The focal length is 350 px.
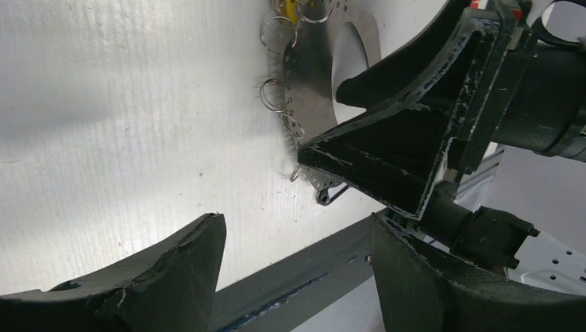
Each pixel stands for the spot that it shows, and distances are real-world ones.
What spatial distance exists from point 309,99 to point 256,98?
4.9 centimetres

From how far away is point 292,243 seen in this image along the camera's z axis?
0.338 metres

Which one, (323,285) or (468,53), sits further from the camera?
(323,285)

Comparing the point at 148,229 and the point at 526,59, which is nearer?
the point at 526,59

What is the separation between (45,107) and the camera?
163mm

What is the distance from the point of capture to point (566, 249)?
0.377 metres

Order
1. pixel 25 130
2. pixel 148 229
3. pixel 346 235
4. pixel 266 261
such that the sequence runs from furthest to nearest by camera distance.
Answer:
pixel 346 235
pixel 266 261
pixel 148 229
pixel 25 130

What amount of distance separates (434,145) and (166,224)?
0.175 m

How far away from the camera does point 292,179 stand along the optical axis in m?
0.297

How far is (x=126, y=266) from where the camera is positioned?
87 millimetres

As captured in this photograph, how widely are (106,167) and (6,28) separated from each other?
77mm

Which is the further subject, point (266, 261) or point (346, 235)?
point (346, 235)

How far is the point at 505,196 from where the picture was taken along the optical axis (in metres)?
0.715

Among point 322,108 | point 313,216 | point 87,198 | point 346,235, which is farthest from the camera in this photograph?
point 346,235

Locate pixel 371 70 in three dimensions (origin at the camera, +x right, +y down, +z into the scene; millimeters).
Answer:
(59, -72, 260)

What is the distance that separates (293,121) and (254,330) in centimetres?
22.7

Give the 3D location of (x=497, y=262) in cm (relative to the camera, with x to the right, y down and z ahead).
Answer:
(24.8, 11.7, 40.7)

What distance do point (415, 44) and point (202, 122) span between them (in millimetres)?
153

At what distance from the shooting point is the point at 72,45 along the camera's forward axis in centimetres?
16.1

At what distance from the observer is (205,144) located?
8.98 inches

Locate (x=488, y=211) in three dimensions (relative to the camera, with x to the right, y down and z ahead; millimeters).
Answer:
(259, 60, 447)

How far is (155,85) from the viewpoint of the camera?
0.632 feet

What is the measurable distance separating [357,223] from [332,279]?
0.259 ft
